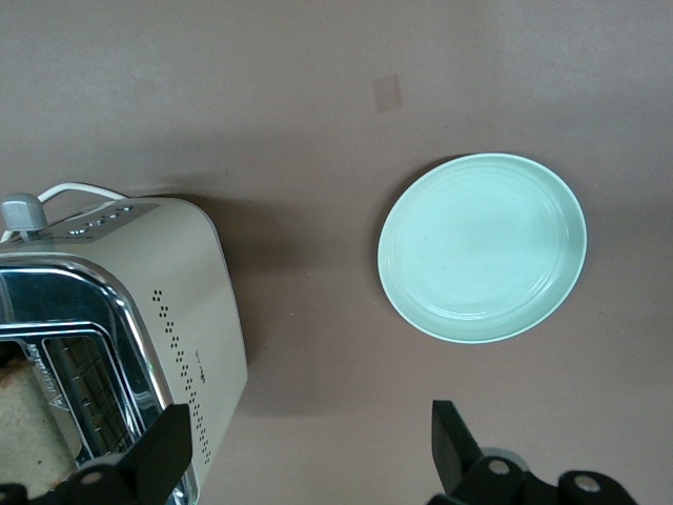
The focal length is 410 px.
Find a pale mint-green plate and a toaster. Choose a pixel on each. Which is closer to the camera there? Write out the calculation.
Pale mint-green plate: at (482, 244), depth ~ 40.9 cm
Toaster: at (118, 302), depth ~ 25.8 cm
Compare the depths: 25.8 < 40.9
Closer to the camera: toaster
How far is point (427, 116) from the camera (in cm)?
37.2
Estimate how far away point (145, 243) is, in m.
0.305
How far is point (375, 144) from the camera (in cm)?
38.5
